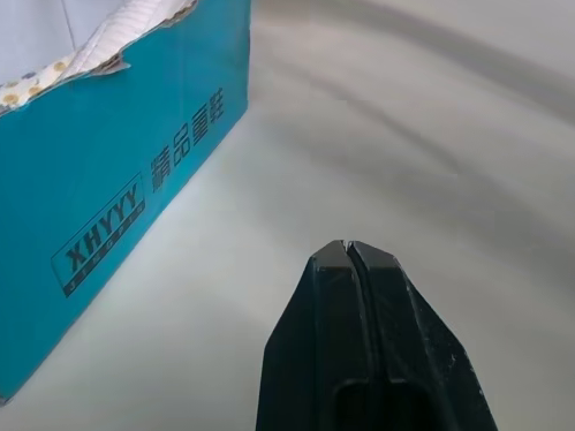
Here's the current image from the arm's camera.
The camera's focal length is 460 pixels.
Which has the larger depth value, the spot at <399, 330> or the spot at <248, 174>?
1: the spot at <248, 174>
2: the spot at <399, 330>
1

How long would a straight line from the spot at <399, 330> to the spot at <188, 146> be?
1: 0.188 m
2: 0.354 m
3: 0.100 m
1

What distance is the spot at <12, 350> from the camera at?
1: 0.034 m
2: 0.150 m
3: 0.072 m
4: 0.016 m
2

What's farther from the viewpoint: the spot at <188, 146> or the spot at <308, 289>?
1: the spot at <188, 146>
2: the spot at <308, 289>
1

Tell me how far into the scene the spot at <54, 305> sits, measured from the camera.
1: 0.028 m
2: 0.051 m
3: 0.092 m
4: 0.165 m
4

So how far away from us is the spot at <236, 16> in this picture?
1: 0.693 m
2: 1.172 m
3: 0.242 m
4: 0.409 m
3

